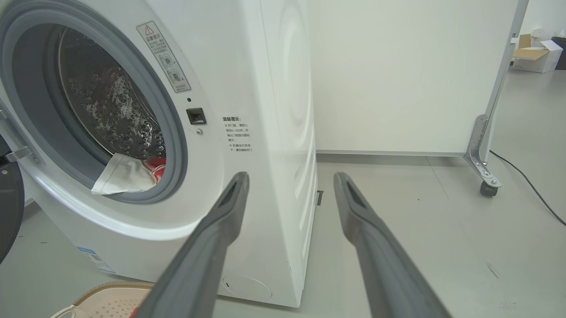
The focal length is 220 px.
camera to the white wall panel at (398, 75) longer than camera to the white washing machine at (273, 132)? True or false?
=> true
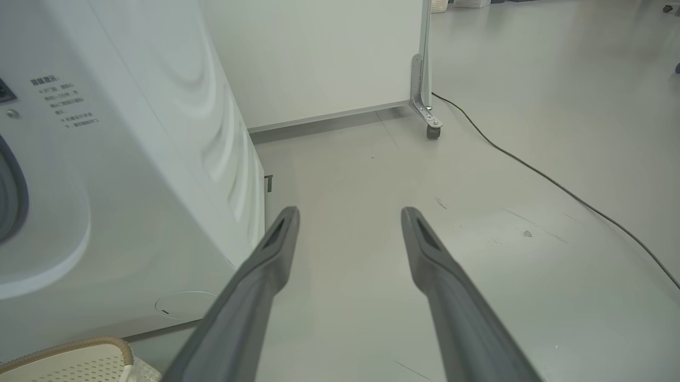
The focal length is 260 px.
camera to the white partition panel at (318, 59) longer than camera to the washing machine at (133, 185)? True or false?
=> true
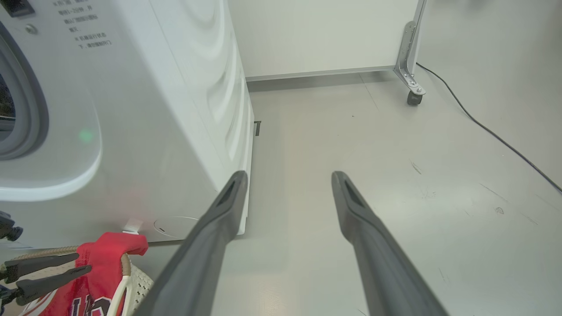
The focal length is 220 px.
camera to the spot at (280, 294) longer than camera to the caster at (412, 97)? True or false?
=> false
